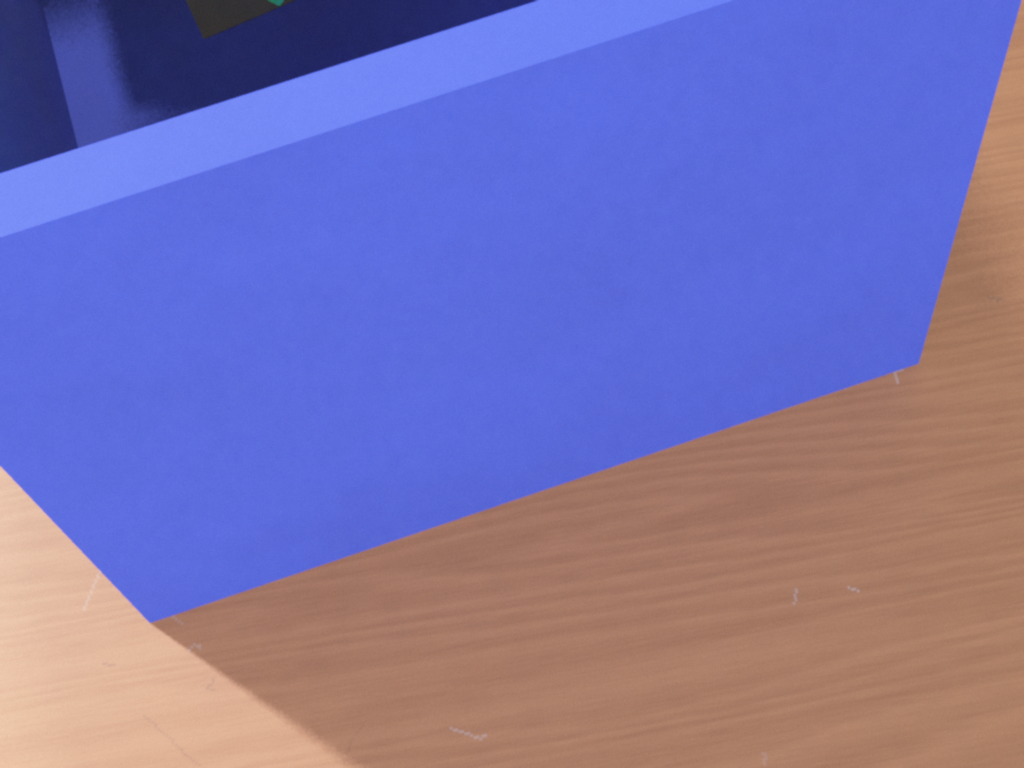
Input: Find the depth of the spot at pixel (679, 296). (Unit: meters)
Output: 0.350
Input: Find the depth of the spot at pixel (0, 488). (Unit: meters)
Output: 0.432
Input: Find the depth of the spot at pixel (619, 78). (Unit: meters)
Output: 0.276
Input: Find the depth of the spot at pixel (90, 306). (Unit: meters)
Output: 0.285
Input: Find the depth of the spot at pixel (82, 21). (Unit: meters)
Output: 0.490
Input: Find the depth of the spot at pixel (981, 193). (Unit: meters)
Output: 0.442
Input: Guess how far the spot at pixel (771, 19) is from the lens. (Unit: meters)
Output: 0.275
